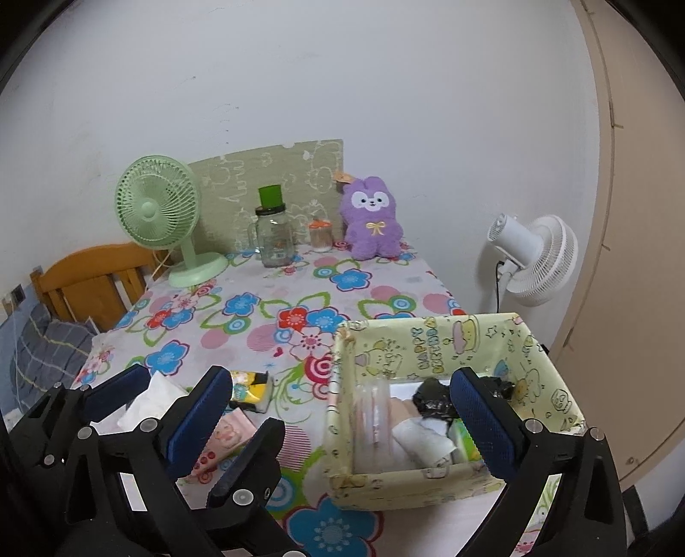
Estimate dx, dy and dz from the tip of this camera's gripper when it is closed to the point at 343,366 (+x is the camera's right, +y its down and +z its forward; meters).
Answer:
(0.002, 0.024, 0.086)

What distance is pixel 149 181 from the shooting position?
0.392 m

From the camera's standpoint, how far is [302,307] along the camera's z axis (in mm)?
454

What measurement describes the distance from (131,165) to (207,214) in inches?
11.71

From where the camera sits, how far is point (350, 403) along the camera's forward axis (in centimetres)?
21.8

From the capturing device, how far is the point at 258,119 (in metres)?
0.547

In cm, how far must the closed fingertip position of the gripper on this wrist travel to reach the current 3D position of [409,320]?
13.2

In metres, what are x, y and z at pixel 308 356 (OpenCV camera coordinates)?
(-0.043, 0.085, 0.350)

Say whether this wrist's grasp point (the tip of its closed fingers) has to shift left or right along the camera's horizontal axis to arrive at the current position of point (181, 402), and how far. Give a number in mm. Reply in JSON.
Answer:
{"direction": "left", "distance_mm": 58}

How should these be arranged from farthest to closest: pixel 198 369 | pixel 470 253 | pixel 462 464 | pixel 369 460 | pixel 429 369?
pixel 470 253
pixel 198 369
pixel 429 369
pixel 369 460
pixel 462 464

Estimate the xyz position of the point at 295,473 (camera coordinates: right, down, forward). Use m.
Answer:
(-0.043, 0.172, 0.209)

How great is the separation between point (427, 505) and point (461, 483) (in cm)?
7.4

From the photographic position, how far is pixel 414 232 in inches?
29.10

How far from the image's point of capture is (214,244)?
704 mm

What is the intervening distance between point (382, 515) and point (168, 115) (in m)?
0.916

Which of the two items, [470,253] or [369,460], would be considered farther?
[470,253]

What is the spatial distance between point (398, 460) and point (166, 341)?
0.409 m

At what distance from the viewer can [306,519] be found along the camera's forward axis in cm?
16.6

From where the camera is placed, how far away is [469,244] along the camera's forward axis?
0.771 m

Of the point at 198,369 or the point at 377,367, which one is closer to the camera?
the point at 377,367

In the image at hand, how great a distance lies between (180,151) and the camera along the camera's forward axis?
1.815ft

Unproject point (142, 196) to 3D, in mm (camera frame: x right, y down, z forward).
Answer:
(-402, -198, 399)

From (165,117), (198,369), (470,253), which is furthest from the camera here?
(470,253)

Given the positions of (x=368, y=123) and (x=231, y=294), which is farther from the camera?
(x=368, y=123)

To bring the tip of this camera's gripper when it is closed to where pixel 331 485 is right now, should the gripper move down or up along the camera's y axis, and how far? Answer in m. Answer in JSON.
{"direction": "down", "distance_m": 0.072}

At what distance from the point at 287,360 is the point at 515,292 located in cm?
65.1

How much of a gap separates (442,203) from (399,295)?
40.2 centimetres
